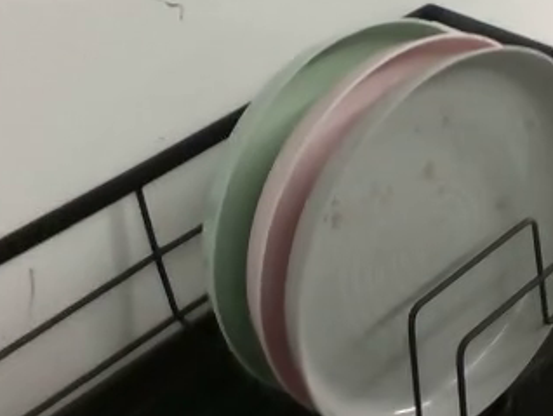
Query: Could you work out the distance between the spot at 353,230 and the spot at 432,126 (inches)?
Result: 2.3 inches
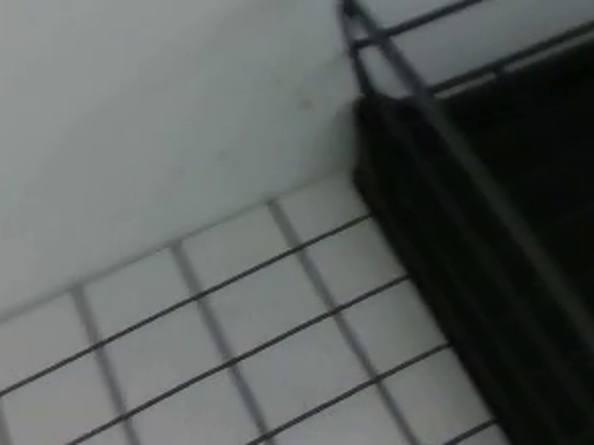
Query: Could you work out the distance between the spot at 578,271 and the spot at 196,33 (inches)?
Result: 7.7 inches
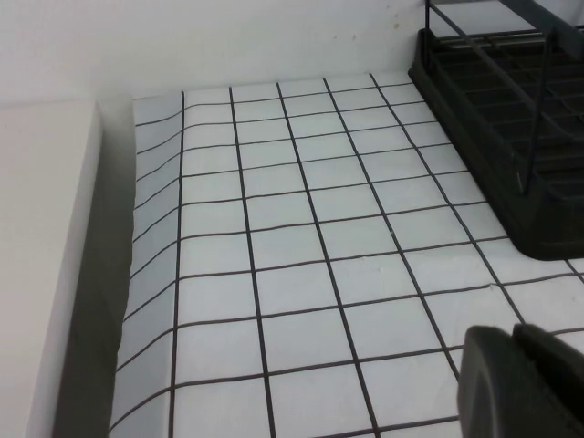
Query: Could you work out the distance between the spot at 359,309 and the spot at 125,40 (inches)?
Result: 15.7 inches
